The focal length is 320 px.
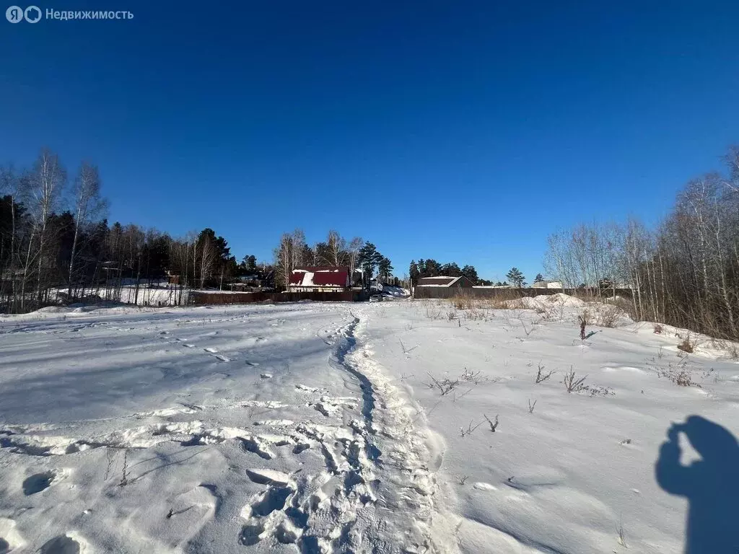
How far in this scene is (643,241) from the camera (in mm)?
19094

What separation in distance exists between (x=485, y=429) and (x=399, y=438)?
86 centimetres

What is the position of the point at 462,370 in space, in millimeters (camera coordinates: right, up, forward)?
(1595, -1608, 5543)

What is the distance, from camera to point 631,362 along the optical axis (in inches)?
215

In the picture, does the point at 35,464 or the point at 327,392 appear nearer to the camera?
the point at 35,464

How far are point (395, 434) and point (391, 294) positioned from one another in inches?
2303

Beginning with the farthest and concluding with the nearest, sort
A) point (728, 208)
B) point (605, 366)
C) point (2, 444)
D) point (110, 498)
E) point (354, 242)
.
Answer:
point (354, 242)
point (728, 208)
point (605, 366)
point (2, 444)
point (110, 498)

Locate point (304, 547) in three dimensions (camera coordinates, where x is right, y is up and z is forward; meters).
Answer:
(-0.34, -1.43, 1.70)

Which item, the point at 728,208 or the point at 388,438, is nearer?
the point at 388,438

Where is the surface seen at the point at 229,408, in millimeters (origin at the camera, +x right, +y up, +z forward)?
(-1509, -1416, 3465)

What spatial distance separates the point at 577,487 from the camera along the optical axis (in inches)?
86.7

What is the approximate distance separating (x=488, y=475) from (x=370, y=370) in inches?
140

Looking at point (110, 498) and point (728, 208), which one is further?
point (728, 208)

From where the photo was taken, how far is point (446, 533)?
1.83 metres

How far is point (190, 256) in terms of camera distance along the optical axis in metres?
47.0

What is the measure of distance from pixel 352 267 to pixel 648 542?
5768cm

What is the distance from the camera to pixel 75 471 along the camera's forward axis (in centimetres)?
218

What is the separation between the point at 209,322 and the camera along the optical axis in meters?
11.0

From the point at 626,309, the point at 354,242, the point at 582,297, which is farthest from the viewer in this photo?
the point at 354,242

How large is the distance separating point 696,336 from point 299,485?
1154 centimetres

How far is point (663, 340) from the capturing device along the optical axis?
8.10 meters

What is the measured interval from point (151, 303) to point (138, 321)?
20.4 metres

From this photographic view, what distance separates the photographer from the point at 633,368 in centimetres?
496
